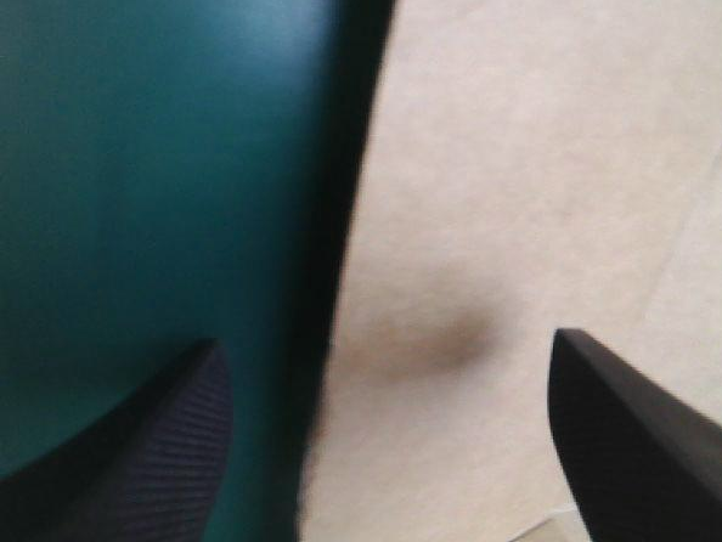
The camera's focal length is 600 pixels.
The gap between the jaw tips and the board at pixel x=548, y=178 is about 5.3 cm.
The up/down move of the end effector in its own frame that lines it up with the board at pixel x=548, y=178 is 3.5 cm up.
